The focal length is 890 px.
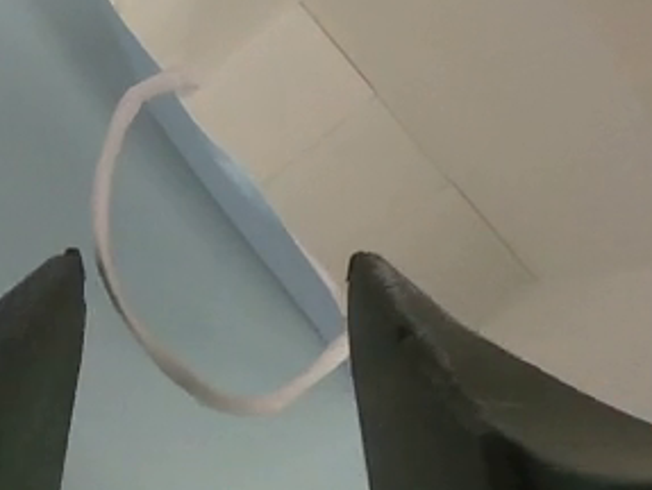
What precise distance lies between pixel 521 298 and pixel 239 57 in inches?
8.02

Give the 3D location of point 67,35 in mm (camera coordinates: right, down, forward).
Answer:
(-149, -120, 489)

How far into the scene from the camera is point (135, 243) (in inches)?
19.04

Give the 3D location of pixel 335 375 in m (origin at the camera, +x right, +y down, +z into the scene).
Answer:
(0.004, 0.070, 0.490)

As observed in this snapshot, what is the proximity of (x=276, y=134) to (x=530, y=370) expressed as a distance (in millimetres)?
411

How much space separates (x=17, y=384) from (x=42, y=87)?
422 mm

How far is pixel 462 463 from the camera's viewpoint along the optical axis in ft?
0.26

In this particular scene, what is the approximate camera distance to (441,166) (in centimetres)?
50.1

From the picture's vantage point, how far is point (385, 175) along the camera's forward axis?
0.51 m

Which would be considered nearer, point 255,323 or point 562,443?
point 562,443

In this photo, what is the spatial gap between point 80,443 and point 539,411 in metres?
0.42

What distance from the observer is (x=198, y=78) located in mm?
496

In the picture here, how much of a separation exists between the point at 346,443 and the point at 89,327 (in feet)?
0.49

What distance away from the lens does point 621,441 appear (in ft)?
0.25

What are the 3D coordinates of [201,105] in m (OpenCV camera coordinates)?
(-0.071, -0.079, 0.495)

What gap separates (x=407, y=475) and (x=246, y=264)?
0.39 m

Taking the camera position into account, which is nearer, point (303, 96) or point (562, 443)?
point (562, 443)

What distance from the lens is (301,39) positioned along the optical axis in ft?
1.66

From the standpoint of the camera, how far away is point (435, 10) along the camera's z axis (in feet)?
1.23

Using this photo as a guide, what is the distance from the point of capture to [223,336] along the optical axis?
48.5cm
